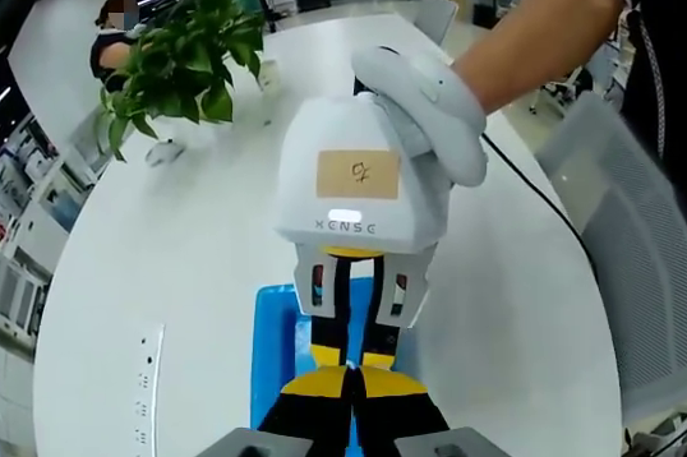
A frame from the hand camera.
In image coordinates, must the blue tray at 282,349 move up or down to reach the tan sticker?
Up

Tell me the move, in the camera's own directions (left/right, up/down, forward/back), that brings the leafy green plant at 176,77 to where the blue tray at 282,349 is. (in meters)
0.224m to the right, 0.387m down, 0.063m back

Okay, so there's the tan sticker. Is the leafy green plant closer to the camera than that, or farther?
Farther

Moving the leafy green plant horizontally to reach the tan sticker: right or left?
Right

